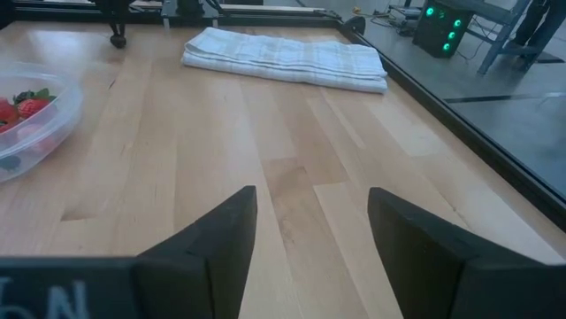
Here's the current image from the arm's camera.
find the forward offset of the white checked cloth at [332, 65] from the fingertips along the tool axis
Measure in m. 0.434
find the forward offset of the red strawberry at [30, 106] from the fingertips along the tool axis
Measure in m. 0.200
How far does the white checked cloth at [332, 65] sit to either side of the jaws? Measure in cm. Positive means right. 8.0
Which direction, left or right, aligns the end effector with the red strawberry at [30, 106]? left
